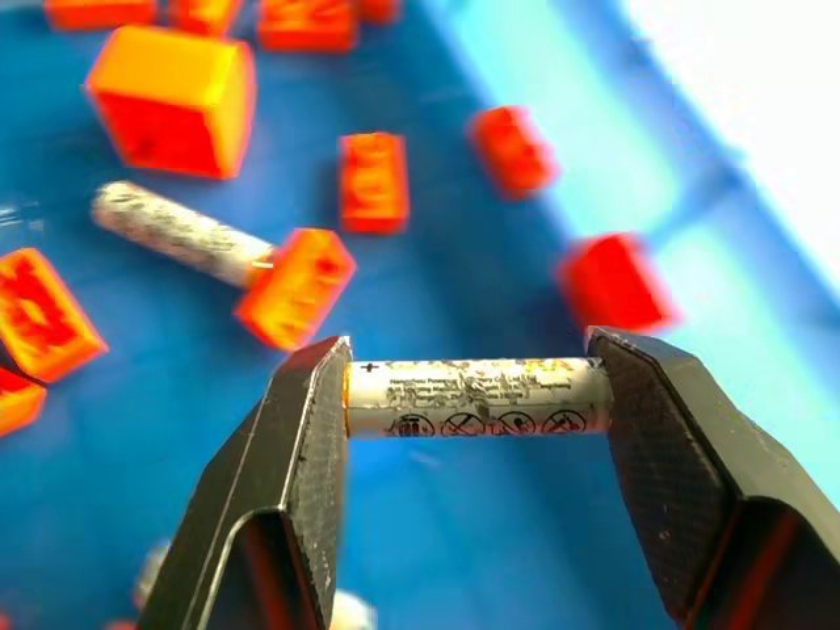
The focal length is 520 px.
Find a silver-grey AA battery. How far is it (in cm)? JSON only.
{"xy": [529, 397], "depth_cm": 9.1}
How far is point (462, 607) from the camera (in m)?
0.126
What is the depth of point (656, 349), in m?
0.082
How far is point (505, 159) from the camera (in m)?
0.171
